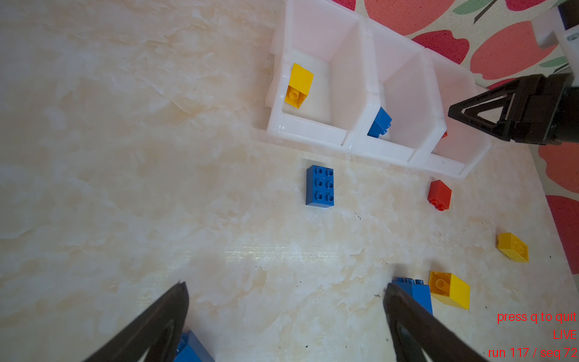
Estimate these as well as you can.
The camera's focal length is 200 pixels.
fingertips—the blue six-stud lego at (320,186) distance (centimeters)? 17.6
